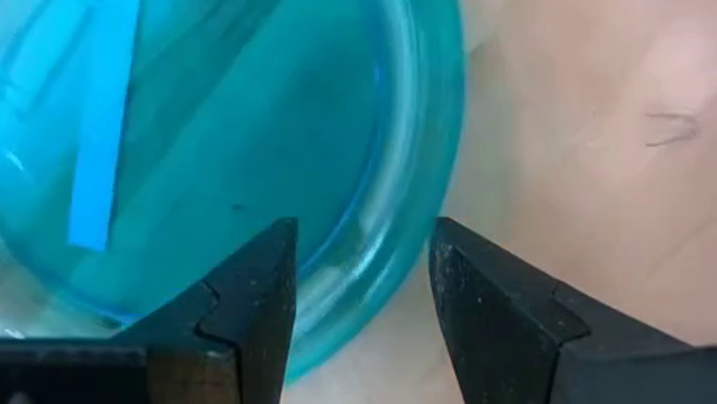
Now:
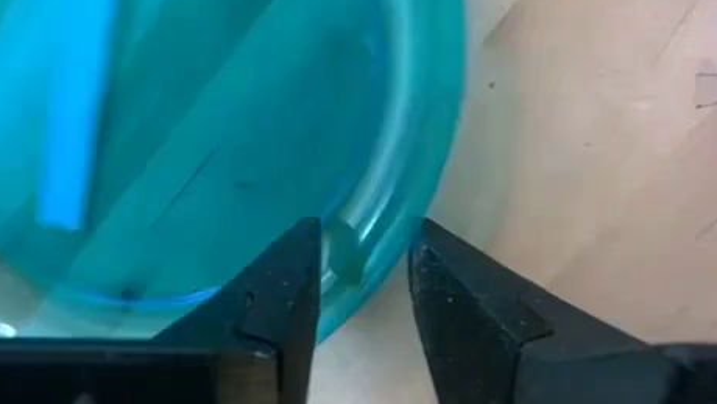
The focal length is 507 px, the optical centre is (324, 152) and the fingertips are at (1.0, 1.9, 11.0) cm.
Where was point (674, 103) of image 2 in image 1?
[627, 142]
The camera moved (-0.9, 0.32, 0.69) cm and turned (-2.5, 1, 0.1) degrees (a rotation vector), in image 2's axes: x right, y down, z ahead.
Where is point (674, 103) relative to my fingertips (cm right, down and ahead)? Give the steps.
Match in image 1: (627, 142)
Lens distortion: small
Without the rotation = (627, 142) rotated by (2.5, -1, -0.1) degrees = (616, 120)
Parallax in x = 616 - 674 = -58 px
Pixels from centre = 616 - 324 = 292 px
Depth = (focal length * move right - pixels from centre * move ahead) / parallax = (507 * (-0.9) - 292 * 0.69) / (-58) = (-456.3 - 201.48) / (-58) = -657.78 / (-58) = 11.3 cm
Right of the camera = (x - centre x) * depth / focal length = (674 - 324) * 11.3 / 507 = 7.8 cm
Down from the camera = (y - centre y) * depth / focal length = (103 - 152) * 11.3 / 507 = -1.1 cm
From the fingertips = (right, down, depth) - fingertips = (7.8, -1.1, 11.3) - (1.0, 1.9, 11.0) = (6.8, -3.0, 0.3) cm
Between the fingers? no
